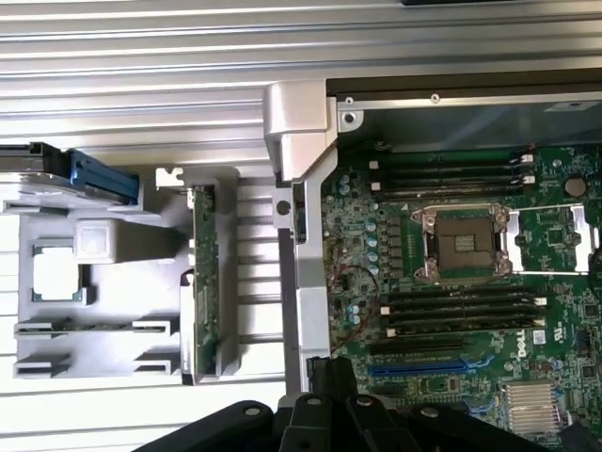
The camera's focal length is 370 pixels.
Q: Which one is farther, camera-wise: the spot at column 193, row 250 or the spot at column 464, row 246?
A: The spot at column 464, row 246
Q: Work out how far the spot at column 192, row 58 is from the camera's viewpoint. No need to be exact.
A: 39 cm
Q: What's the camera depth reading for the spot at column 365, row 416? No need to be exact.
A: 10 cm
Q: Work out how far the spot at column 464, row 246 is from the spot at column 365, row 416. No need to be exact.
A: 30 cm
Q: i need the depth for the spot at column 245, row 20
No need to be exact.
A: 39 cm
